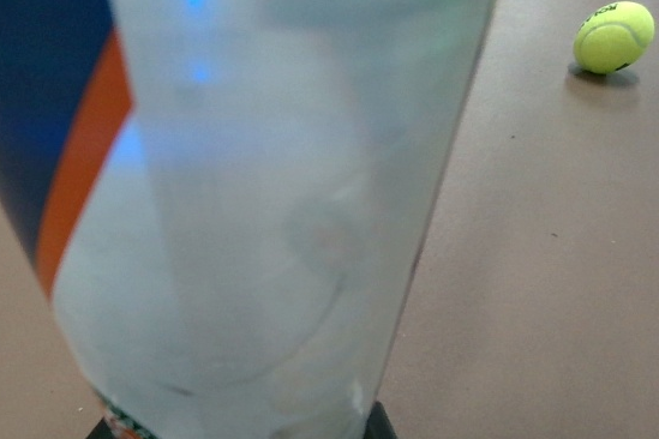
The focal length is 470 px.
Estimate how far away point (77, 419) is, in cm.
21.9
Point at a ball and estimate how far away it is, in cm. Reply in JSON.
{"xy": [615, 35], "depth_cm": 46.4}
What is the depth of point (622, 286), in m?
0.280
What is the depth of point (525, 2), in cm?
68.2
